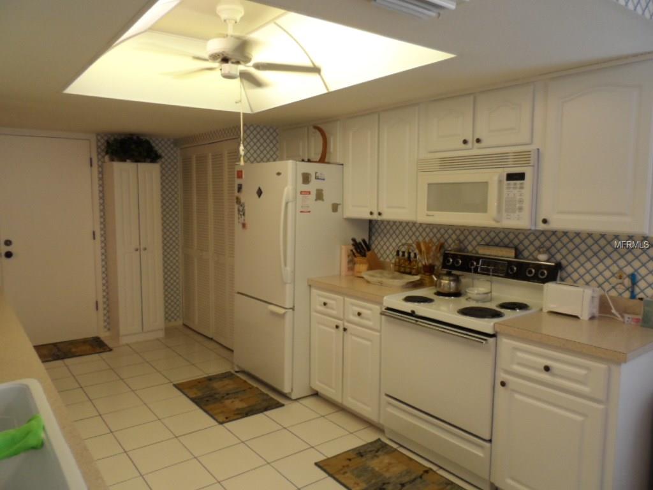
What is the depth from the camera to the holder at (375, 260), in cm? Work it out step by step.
Edge pixels: (373, 250), (373, 270)
True span across the line of sight ≈ 15.7 cm
Apparent span = 270 - 250 = 20 px
Focal length ≈ 450 px
Distance from the camera = focal length · true span / apparent span = 450 · 15.7 / 20 = 353.2 cm
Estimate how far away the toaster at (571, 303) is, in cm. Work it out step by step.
Edge pixels: (542, 297), (599, 304)
True span across the line of sight ≈ 29.6 cm
Apparent span = √((599 - 542)² + (304 - 297)²) = 57 px
Distance from the camera = focal length · true span / apparent span = 450 · 29.6 / 57 = 233.7 cm
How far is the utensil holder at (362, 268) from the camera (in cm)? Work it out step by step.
Edge pixels: (361, 256), (361, 277)
True span across the line of sight ≈ 16.2 cm
Apparent span = 277 - 256 = 21 px
Distance from the camera = focal length · true span / apparent span = 450 · 16.2 / 21 = 347.1 cm
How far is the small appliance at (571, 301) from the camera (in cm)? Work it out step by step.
Edge pixels: (542, 297), (599, 304)
True span across the line of sight ≈ 29.7 cm
Apparent span = √((599 - 542)² + (304 - 297)²) = 57 px
Distance from the camera = focal length · true span / apparent span = 450 · 29.7 / 57 = 234.5 cm
